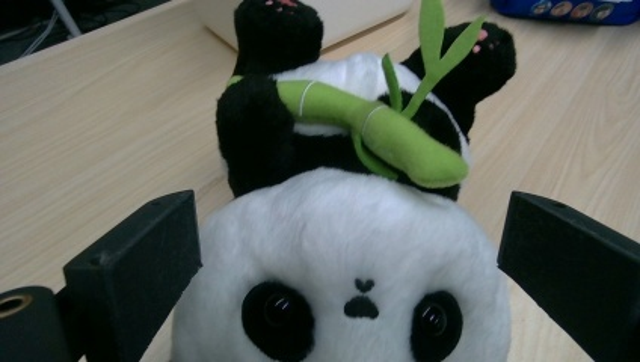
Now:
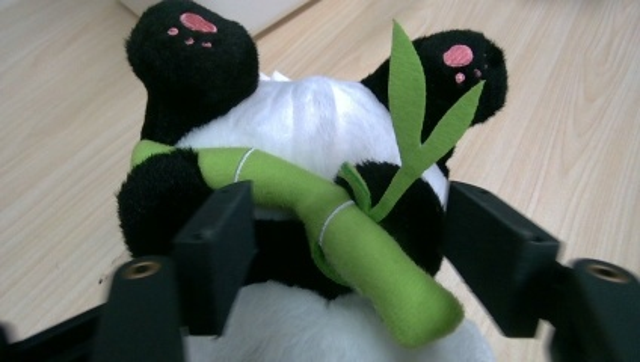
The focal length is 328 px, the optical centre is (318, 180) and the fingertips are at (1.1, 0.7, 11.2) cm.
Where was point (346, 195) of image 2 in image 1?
[383, 104]
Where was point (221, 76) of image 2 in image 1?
[298, 34]
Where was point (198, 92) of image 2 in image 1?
[280, 45]
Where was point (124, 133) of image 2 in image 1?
[198, 116]
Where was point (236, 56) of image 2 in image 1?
[309, 22]
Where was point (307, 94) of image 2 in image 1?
[357, 57]
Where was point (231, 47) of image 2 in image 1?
[307, 16]
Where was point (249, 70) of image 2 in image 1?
[316, 36]
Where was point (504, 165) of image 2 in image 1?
[525, 166]
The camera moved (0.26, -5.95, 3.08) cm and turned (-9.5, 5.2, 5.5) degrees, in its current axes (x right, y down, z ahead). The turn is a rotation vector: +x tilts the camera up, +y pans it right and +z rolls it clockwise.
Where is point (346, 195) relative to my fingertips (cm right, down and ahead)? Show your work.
In image 1: (383, 104)
Lens distortion: small
Corrected for the turn = (383, 104) rotated by (9.5, -5.2, -5.5) degrees = (345, 40)
Disparity in y = 40 - 195 = -155 px
Pixels from centre = 40 - 180 = -140 px
Depth = (focal length * move down - pixels from centre * move ahead) / disparity = (328 * (-5.95) - (-140) * 3.08) / (-155) = (-1951.6 - (-431.2)) / (-155) = -1520.4 / (-155) = 9.8 cm
Right of the camera = (x - centre x) * depth / focal length = (346 - 318) * 9.8 / 328 = 0.8 cm
Down from the camera = (y - centre y) * depth / focal length = (195 - 180) * 9.8 / 328 = 0.4 cm
Offset = (right, down, depth) - fingertips = (0.8, 0.4, 9.8) - (1.1, 0.7, 11.2) = (-0.3, -0.3, -1.4) cm
Between the fingers? yes
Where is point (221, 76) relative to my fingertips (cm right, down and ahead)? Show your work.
In image 1: (298, 34)
Lens distortion: small
Corrected for the turn = (298, 34) rotated by (9.5, -5.2, -5.5) degrees = (246, -35)
Disparity in y = -35 - 76 = -111 px
Pixels from centre = -35 - 180 = -215 px
Depth = (focal length * move down - pixels from centre * move ahead) / disparity = (328 * (-5.95) - (-215) * 3.08) / (-111) = (-1951.6 - (-662.2)) / (-111) = -1289.4 / (-111) = 11.6 cm
Right of the camera = (x - centre x) * depth / focal length = (221 - 318) * 11.6 / 328 = -3.4 cm
Down from the camera = (y - centre y) * depth / focal length = (76 - 180) * 11.6 / 328 = -3.7 cm
Offset = (right, down, depth) - fingertips = (-3.4, -3.7, 11.6) - (1.1, 0.7, 11.2) = (-4.5, -4.4, 0.4) cm
Between the fingers? no
